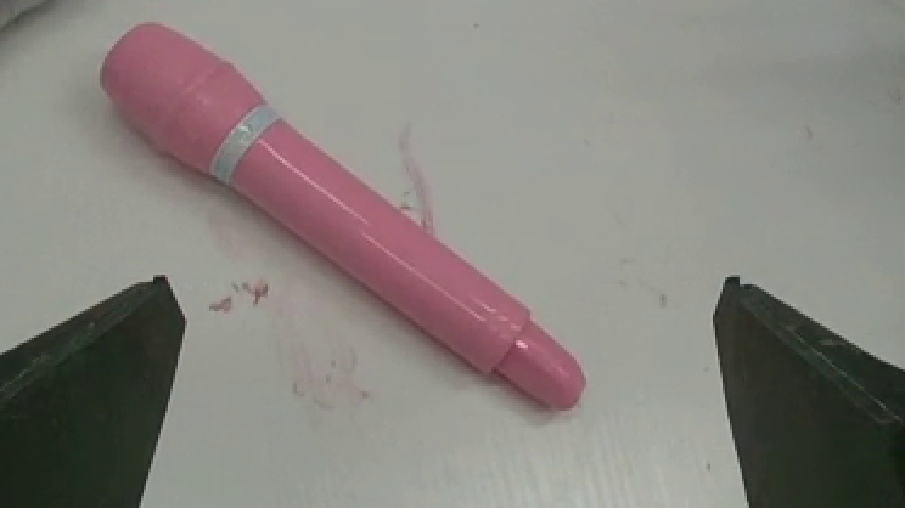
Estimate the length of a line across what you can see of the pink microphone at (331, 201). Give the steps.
Actual span: about 23.1 cm
Edges: (112, 49), (583, 376)
Apparent span = sqrt((583 - 112)^2 + (376 - 49)^2) = 573 px
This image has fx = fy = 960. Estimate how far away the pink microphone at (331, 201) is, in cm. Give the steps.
Distance = focal length * actual span / apparent span = 960 * 23.1 / 573 = 38.7 cm
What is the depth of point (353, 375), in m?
0.38
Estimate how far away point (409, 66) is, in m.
0.47
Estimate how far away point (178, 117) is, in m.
0.37
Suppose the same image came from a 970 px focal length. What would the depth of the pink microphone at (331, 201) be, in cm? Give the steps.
Distance = focal length * actual span / apparent span = 970 * 23.1 / 573 = 39.1 cm
